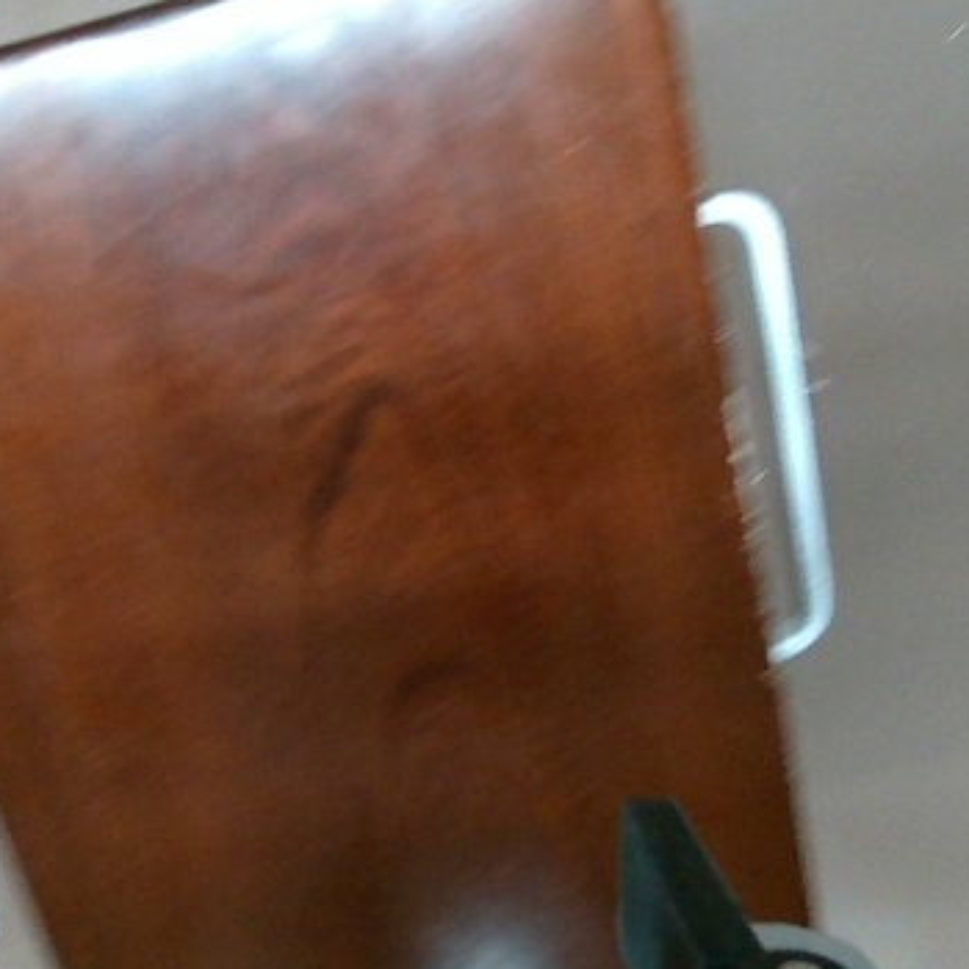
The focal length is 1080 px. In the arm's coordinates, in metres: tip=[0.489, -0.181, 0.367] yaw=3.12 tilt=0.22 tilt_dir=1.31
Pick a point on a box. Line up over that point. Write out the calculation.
Box: at (294, 491)
Spot straight below the gripper: (323, 517)
Gap right in the image ≈ -0.008 m
Gap up in the image ≈ 0.008 m
Image right, in the arm's axes = (cos(yaw), sin(yaw)) = (cos(3.12), sin(3.12)) = (-1.000, 0.022)
Image up, in the arm's axes = (-sin(yaw), cos(yaw)) = (-0.022, -1.000)
Move = gap right × image right + gap up × image up = -0.008 × (-1.000, 0.022) + 0.008 × (-0.022, -1.000) = (0.008, -0.008) m
Target = tip + move = (0.489, -0.181) + (0.008, -0.008) = (0.497, -0.189) m
Length of the move = √(0.008² + (-0.008)²) = 0.011 m
Lined up to begin with (within 0.02 m)? 0.011 < 0.02, so yes
